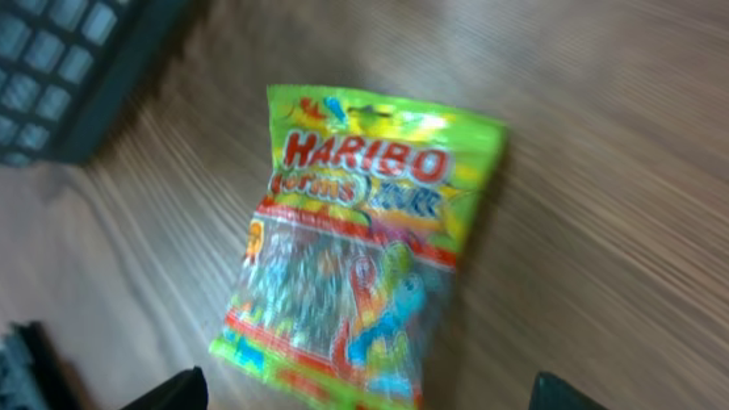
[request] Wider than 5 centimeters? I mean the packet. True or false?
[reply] true
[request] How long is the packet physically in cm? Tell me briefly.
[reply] Looks like 17.6 centimeters.
